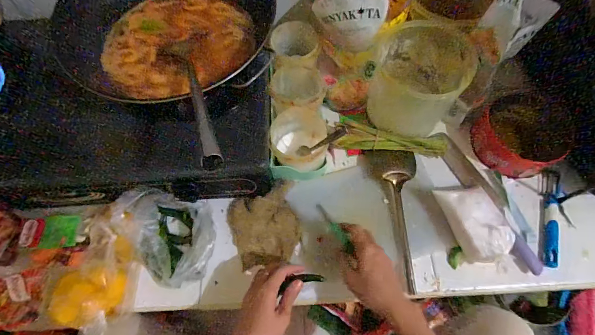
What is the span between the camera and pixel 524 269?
1.743ft

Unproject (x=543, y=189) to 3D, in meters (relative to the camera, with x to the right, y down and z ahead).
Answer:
(0.466, 0.041, 0.588)

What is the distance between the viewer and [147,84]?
1.615ft

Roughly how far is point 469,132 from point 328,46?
32.6cm

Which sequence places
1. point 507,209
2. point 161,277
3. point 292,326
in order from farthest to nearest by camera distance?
point 292,326, point 507,209, point 161,277

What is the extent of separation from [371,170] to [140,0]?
0.526 m

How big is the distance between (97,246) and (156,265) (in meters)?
0.115

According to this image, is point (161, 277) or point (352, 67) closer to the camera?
point (161, 277)

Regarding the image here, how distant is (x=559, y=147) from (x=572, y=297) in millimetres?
559

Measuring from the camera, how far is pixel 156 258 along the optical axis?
509 mm

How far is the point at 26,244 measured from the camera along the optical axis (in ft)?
1.749

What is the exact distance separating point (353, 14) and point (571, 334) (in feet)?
3.344

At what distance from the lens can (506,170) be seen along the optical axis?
59.3cm

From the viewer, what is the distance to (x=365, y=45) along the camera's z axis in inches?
22.07

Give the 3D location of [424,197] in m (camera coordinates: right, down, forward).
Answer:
(0.233, 0.055, 0.572)

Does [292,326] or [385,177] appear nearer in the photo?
[385,177]

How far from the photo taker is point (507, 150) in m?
0.600

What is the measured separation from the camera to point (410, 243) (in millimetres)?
544

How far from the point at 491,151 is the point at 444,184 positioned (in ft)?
0.393

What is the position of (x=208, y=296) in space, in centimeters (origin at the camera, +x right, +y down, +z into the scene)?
(-15.4, 22.2, 53.7)

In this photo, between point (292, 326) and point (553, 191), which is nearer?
point (553, 191)

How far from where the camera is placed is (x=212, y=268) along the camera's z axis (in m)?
0.547

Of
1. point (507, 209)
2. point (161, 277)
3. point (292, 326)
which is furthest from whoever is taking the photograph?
point (292, 326)
